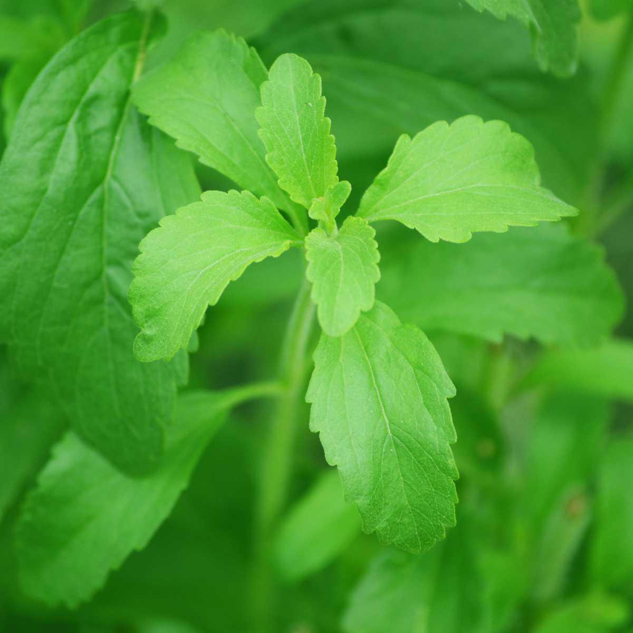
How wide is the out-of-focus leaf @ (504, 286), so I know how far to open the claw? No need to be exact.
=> 21 mm
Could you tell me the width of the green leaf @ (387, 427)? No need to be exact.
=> 19 mm
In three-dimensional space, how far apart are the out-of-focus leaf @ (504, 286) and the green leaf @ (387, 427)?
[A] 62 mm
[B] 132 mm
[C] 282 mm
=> A
